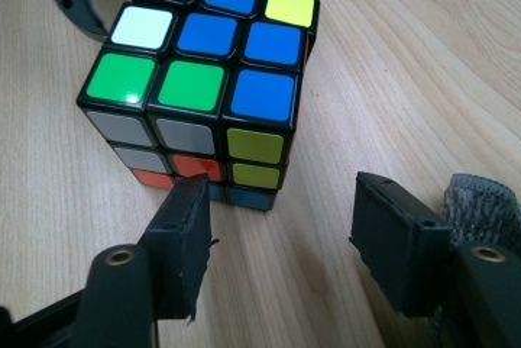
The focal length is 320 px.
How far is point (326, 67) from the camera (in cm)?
16.5
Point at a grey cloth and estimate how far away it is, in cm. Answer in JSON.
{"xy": [500, 210], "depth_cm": 9.1}
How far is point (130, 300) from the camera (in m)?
0.049
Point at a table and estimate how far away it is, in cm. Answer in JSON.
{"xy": [398, 87], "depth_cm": 16.3}
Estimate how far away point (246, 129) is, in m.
0.068
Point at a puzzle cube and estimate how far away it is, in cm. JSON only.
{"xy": [198, 93], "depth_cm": 6.9}
